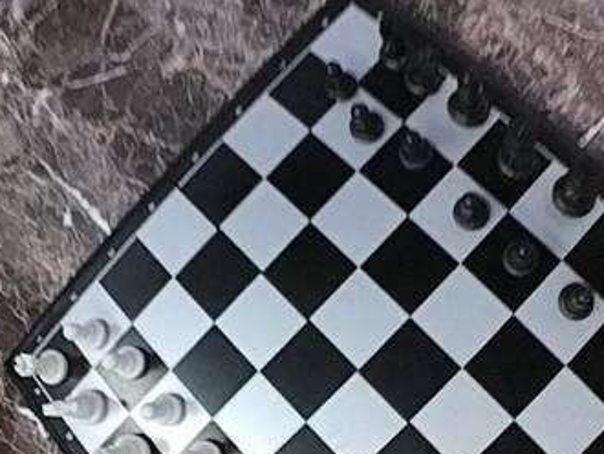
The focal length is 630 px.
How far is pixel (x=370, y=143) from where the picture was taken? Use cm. Approx. 28.8 cm.
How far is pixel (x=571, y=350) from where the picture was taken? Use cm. Approx. 24.4 cm.
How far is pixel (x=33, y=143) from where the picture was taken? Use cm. Approx. 36.5 cm.
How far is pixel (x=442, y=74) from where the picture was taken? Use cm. Approx. 28.4 cm.
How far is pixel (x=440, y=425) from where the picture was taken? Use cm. Approx. 25.1 cm.
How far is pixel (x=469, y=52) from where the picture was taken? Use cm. Approx. 30.4 cm.
